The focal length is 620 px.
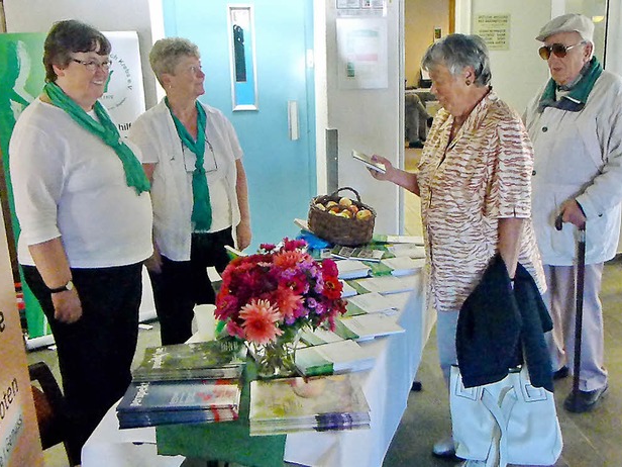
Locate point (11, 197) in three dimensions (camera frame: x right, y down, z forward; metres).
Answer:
(-1.43, -0.17, 2.97)

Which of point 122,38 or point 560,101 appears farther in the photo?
point 122,38

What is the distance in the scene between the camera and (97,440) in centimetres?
125

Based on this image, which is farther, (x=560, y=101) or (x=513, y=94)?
(x=513, y=94)

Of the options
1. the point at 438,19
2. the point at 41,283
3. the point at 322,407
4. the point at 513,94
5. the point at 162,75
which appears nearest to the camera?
the point at 322,407

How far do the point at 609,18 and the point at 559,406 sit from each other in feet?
8.64

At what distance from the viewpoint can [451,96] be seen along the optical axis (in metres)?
1.82

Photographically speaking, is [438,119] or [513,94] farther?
[513,94]

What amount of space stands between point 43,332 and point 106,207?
1736mm

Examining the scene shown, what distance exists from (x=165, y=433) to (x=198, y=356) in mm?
220

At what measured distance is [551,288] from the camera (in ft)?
8.37

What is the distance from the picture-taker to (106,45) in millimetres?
1841

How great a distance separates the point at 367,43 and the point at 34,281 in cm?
203

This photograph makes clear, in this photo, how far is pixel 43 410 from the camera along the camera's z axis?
5.81 ft

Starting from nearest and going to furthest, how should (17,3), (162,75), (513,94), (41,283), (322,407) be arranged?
1. (322,407)
2. (41,283)
3. (162,75)
4. (17,3)
5. (513,94)

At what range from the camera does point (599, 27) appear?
3.93m

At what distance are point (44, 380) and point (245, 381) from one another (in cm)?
79

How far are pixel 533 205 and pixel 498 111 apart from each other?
0.77 m

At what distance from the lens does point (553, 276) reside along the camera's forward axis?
2516mm

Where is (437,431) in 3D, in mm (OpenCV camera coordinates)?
(482, 751, 2364)

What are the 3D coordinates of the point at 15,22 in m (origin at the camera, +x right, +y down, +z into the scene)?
(-1.40, -1.00, 2.95)

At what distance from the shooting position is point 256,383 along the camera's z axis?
4.38 ft

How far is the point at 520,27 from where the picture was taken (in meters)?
4.19
